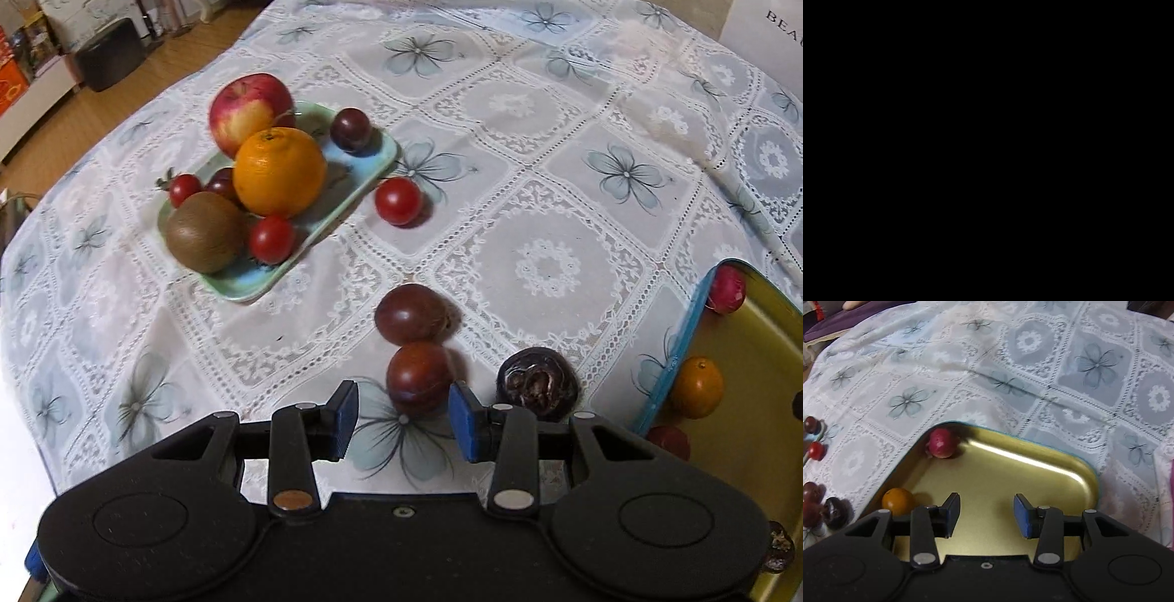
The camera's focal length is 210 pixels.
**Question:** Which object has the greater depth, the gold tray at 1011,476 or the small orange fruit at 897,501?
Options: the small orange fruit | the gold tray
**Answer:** the gold tray

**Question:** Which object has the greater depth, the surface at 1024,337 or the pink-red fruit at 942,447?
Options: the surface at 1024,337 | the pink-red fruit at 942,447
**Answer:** the surface at 1024,337

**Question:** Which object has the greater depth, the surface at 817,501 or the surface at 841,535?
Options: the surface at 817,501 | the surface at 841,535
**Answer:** the surface at 817,501

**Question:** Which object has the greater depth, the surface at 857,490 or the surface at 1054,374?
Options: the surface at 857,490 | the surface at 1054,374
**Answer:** the surface at 1054,374

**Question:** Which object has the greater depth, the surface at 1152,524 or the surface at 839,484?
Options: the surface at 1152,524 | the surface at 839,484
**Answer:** the surface at 839,484

